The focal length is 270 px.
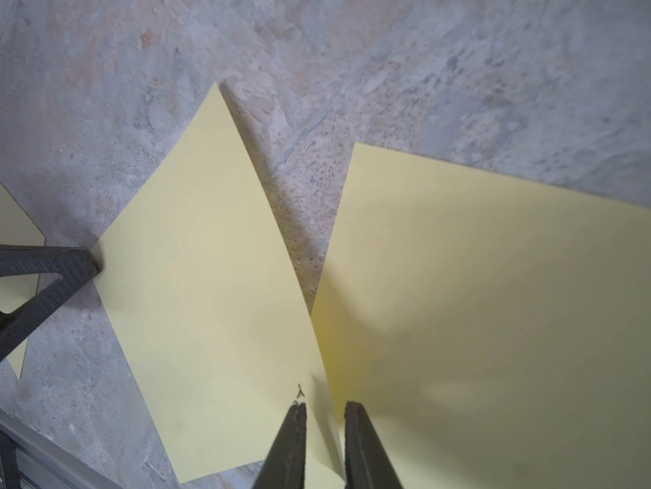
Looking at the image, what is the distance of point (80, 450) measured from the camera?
0.678ft

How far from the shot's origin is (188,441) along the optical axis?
15.2 centimetres

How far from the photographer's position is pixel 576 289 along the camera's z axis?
78mm

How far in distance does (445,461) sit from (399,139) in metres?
0.11

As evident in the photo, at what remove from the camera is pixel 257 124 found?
117mm

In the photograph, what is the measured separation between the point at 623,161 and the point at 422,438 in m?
0.10

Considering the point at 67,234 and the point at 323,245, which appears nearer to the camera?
the point at 323,245

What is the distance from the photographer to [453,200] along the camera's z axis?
0.09 metres

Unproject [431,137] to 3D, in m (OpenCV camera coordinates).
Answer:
(0.034, -0.032, 0.091)

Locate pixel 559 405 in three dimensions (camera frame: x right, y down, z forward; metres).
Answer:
(0.072, 0.046, 0.081)

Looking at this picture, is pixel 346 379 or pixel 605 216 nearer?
pixel 605 216

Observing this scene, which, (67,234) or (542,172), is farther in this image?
(67,234)

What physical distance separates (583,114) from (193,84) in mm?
145

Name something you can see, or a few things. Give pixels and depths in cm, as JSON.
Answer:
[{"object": "paper", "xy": [199, 296], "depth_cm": 13.7}]

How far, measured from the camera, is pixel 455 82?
8.7 centimetres

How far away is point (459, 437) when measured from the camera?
0.306ft

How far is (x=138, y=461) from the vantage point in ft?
0.58

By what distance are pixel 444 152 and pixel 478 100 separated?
0.02 meters
